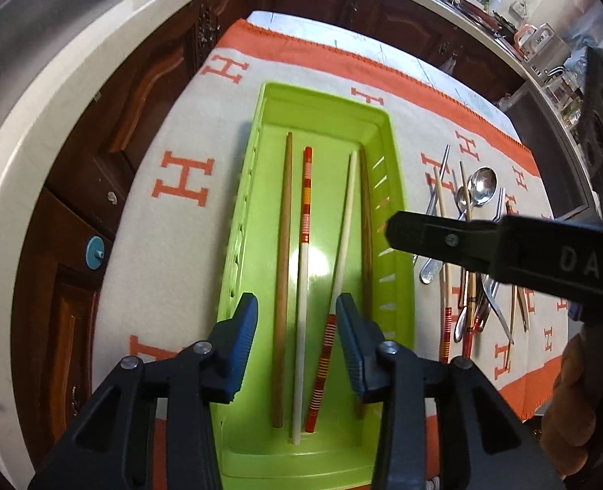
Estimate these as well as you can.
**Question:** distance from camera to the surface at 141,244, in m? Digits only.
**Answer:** 0.160

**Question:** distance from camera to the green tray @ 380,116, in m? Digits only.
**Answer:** 0.206

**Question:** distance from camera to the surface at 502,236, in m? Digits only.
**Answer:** 0.054

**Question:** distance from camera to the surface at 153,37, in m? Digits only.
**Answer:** 0.183

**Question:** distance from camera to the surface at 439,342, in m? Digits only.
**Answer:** 0.198

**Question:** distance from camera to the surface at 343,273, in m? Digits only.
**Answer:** 0.192

